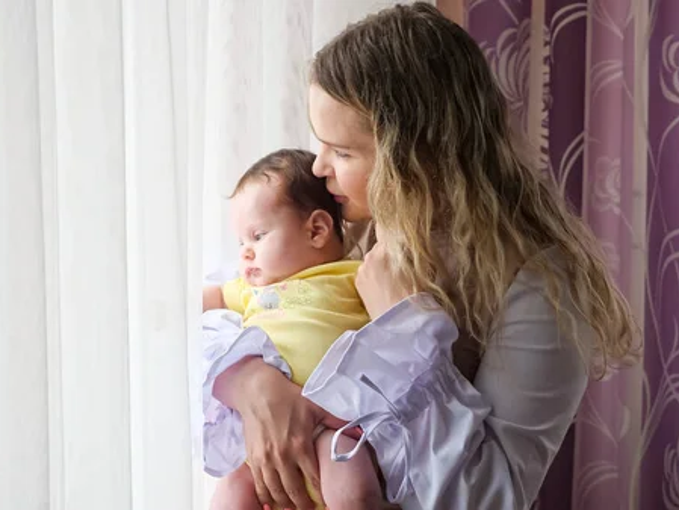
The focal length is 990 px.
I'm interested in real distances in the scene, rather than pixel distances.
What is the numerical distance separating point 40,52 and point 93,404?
33cm

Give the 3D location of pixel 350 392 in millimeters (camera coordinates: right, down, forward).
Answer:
(12, 153, 1104)

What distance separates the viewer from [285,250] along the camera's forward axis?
4.14 feet

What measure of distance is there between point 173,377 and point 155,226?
0.16m

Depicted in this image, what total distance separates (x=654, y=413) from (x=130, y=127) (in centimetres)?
133

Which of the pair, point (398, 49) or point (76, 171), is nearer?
point (76, 171)

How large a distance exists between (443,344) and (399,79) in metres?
0.32

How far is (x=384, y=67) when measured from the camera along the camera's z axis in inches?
46.6

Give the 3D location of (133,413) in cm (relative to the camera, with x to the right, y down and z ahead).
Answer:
(-22, 17, 105)

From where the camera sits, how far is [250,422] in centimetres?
115

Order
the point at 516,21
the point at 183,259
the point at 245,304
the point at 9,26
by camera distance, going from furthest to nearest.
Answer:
the point at 516,21
the point at 245,304
the point at 183,259
the point at 9,26

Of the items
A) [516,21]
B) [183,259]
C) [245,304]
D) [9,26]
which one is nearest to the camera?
[9,26]

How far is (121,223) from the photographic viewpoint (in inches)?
37.7

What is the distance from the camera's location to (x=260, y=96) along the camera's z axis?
1358mm

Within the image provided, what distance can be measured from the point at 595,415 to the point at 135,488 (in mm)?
1160

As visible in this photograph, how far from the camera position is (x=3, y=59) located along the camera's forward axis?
853mm

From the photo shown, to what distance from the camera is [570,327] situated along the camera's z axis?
117cm

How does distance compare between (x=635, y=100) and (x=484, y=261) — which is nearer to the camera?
(x=484, y=261)

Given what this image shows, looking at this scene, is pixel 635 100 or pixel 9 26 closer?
pixel 9 26

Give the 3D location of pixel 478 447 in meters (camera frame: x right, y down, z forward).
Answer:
(0.16, 0.22, 1.13)

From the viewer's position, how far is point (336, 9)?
1.45 metres

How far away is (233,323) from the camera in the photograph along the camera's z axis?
1242mm

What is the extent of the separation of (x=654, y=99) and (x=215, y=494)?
3.94 ft
